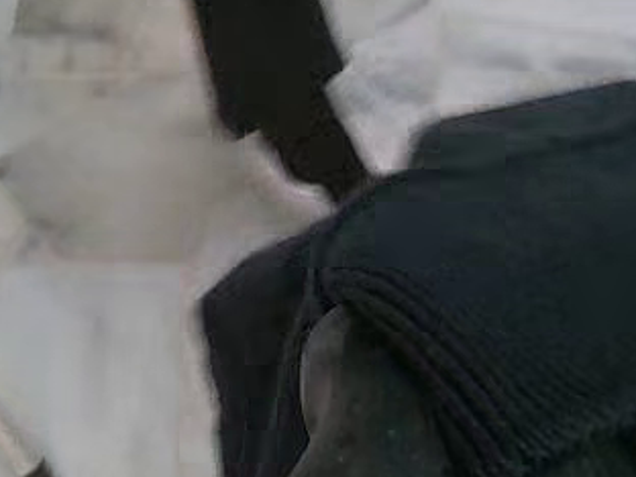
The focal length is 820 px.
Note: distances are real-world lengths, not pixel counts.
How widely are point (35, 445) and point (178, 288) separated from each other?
0.726 feet

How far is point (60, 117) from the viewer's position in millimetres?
1109

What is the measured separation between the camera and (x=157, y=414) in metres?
0.853

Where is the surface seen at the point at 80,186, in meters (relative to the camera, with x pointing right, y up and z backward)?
(-0.288, 0.061, -1.035)

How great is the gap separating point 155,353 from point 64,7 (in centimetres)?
60.5

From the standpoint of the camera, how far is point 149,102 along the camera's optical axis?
1.103 metres

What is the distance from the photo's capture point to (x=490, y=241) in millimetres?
81

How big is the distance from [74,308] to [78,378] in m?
0.086

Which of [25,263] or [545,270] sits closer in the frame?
[545,270]

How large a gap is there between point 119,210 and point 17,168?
162 millimetres

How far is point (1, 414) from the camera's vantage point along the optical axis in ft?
2.592

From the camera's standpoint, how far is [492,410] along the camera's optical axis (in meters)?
0.062

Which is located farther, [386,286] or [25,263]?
[25,263]

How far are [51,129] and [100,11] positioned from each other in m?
0.224

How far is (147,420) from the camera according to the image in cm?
85.1

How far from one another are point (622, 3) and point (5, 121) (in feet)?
2.720

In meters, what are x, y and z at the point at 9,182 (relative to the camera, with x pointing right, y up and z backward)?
(-0.380, 0.067, -1.054)

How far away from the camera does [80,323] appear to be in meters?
0.924

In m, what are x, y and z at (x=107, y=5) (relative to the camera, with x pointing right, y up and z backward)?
(-0.299, 0.330, -1.228)

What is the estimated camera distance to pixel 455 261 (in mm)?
78
